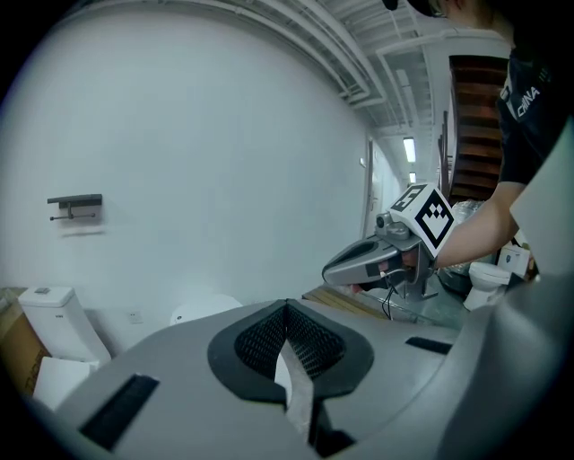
Q: the depth at the toilet near <207, 309>?
A: Approximately 56.6 centimetres.
Q: the depth at the point at <246, 148>?
A: Approximately 71.8 centimetres.
Q: the depth at the point at <209, 228>?
A: Approximately 66.7 centimetres.
Q: the depth at the point at <233, 234>?
A: Approximately 76.0 centimetres.
